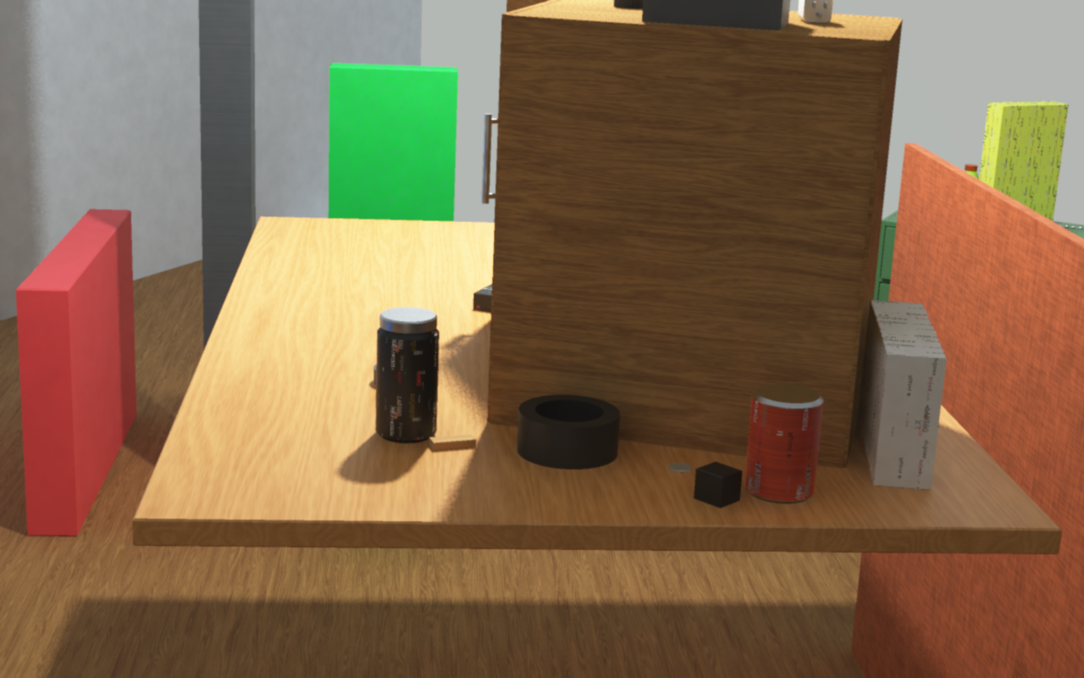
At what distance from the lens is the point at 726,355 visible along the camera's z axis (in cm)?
181.1

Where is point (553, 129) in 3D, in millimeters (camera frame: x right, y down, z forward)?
(13, -230, 1793)

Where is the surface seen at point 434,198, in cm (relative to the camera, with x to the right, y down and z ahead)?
(-22.6, -29.6, 345.1)

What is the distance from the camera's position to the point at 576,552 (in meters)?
3.679

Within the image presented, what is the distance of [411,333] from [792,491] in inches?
17.48

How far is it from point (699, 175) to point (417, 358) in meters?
0.366

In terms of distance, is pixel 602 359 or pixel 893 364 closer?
pixel 893 364

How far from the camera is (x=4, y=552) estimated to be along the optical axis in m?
3.550

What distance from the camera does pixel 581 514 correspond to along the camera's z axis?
1.652 metres

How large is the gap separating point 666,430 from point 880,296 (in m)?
2.201

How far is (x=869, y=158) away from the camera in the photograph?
171.5 centimetres

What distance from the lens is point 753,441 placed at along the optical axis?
170.3cm

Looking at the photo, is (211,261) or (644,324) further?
(211,261)

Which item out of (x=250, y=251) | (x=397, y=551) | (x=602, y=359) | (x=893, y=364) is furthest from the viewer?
(x=397, y=551)

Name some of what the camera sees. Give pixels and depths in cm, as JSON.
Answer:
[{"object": "plug", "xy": [815, 11], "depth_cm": 183.2}]

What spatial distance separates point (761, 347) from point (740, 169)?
0.198 m

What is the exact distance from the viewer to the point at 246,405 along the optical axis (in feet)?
6.326

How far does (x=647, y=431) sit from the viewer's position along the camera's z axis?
6.095 feet
